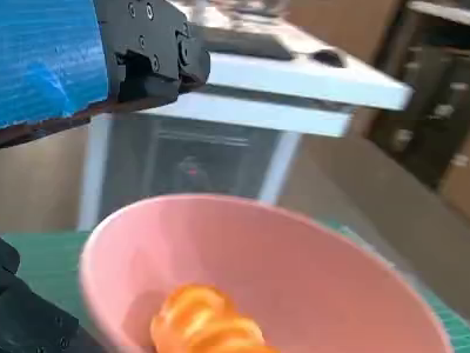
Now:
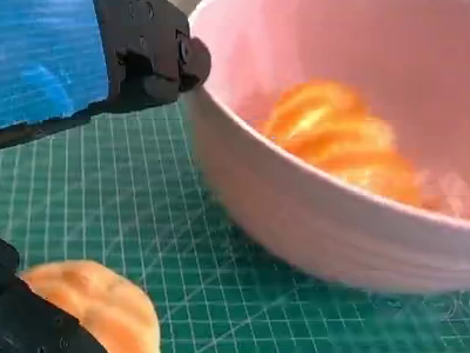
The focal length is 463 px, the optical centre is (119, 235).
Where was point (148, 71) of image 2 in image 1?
on the gripper
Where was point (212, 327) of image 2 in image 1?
out of view
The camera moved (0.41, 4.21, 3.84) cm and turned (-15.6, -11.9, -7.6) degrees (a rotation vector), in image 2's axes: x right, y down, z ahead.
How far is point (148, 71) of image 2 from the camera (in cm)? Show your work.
In image 1: it moves with the camera, so can't triangulate
Depth by eye ≈ 11.0 cm
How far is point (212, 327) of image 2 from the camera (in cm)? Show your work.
In image 1: out of view, so can't triangulate
Depth by eye ≈ 21.2 cm
